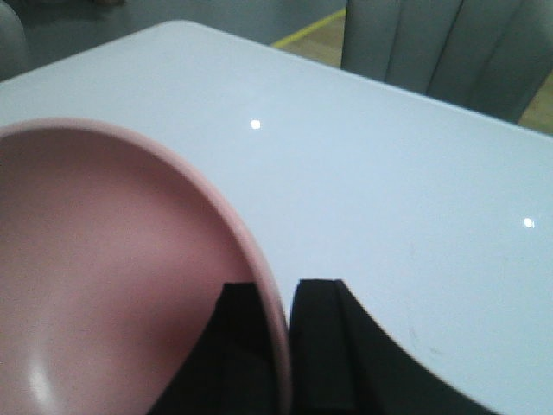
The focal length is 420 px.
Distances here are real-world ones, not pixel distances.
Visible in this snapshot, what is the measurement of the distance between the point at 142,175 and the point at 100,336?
0.064 metres

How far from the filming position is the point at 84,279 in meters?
0.157

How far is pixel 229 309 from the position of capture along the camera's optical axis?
107 mm

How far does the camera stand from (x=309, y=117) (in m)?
0.587

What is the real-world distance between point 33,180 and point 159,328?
67 millimetres

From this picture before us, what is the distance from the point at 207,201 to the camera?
13.9 centimetres

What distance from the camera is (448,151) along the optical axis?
536mm

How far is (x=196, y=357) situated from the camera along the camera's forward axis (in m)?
0.089

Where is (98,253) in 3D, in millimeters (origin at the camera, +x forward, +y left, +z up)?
(155, 64, -20)

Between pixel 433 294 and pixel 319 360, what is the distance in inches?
12.58

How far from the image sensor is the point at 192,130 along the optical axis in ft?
1.816

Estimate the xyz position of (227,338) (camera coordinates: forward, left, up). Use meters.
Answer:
(0.096, 0.010, -0.032)

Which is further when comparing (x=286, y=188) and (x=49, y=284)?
(x=286, y=188)

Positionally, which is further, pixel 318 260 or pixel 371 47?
pixel 371 47

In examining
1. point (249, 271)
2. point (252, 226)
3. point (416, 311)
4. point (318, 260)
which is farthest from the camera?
point (252, 226)

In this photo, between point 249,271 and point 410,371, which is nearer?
point 410,371

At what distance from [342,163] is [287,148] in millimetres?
72

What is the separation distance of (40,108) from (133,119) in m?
0.130

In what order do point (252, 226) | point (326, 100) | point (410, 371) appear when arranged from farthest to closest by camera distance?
point (326, 100) > point (252, 226) > point (410, 371)

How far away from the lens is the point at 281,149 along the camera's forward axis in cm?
52.9

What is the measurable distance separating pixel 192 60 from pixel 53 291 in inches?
24.05

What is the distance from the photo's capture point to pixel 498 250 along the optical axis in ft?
1.369

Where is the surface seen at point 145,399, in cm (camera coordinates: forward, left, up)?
(15.4, 4.6, -7.2)
